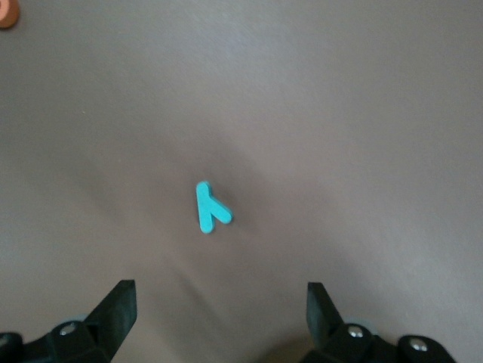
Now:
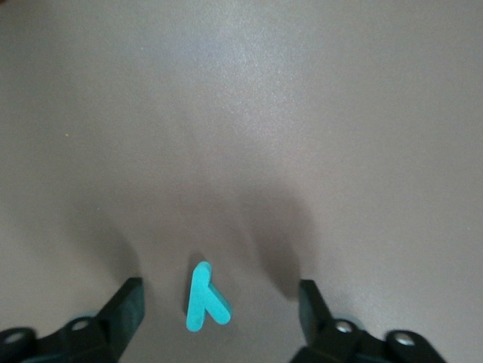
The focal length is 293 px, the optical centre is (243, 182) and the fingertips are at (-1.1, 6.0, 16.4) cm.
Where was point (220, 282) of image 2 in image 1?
[219, 193]
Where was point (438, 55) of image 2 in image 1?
out of view
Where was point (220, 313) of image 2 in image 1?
[222, 214]
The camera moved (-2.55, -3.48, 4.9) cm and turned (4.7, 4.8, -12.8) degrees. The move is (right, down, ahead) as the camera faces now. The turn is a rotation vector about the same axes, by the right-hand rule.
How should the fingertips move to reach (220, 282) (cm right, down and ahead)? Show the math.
In image 1: (219, 193)
Lens distortion: small
With the camera's turn undone = (219, 193) rotated by (-4.7, -4.8, 12.8) degrees = (189, 209)
Shift in y = 209 - 282 = -73 px
Pixels from centre = 209 - 182 = 27 px
Depth = (focal length * move down - pixels from centre * move ahead) / shift = (293 * (-3.48) - 27 * 4.9) / (-73) = (-1019.64 - 132.3) / (-73) = -1151.94 / (-73) = 15.8 cm
Right of the camera = (x - centre x) * depth / focal length = (220 - 243) * 15.8 / 293 = -1.2 cm
Down from the camera = (y - centre y) * depth / focal length = (282 - 182) * 15.8 / 293 = 5.4 cm
Offset = (right, down, depth) - fingertips = (-1.2, 5.4, 15.8) - (-1.1, 6.0, 16.4) = (-0.1, -0.6, -0.6) cm
Between the fingers? yes
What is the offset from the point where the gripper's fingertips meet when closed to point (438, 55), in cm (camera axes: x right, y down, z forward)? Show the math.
In image 1: out of view, so can't triangulate
Depth by eye ~ 15.2 cm
Right of the camera = (x - centre x) * depth / focal length = (438 - 243) * 15.2 / 293 = 10.1 cm
Down from the camera = (y - centre y) * depth / focal length = (55 - 182) * 15.2 / 293 = -6.6 cm
Offset = (right, down, depth) - fingertips = (10.1, -6.6, 15.2) - (-1.1, 6.0, 16.4) = (11.2, -12.6, -1.2) cm
Between the fingers? no
